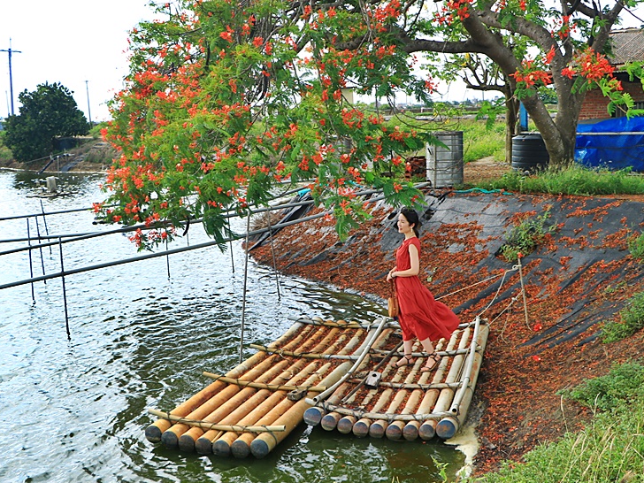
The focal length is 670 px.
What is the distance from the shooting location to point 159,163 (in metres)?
10.2

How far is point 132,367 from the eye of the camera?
10.1 m

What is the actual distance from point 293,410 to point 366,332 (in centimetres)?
258

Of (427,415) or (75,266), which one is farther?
(75,266)

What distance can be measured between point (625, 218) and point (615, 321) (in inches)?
127

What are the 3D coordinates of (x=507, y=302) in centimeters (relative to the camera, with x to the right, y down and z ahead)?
(298, 98, 1078)

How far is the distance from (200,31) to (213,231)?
3.51m

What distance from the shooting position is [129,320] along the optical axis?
41.2 feet

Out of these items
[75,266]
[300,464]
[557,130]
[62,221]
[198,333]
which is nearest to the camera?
[300,464]

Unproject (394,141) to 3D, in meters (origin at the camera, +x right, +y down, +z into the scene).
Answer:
(1.07, -1.46, 9.89)

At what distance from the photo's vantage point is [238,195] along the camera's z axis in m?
9.47

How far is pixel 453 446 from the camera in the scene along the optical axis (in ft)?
22.8

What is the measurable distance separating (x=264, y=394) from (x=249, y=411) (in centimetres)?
46

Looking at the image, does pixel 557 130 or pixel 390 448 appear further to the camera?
pixel 557 130

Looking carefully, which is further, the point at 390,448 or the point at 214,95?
the point at 214,95

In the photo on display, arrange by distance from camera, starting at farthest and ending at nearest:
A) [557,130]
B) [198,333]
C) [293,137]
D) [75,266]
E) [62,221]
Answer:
[62,221] → [75,266] → [557,130] → [198,333] → [293,137]

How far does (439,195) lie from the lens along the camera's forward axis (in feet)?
48.4

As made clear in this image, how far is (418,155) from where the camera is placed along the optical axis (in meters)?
18.6

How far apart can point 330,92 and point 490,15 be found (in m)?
5.45

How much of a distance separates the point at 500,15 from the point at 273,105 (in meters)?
4.88

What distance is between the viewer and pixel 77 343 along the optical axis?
1137 centimetres

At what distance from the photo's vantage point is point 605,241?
10660 mm

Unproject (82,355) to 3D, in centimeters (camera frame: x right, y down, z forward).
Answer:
(-385, 183, 1080)
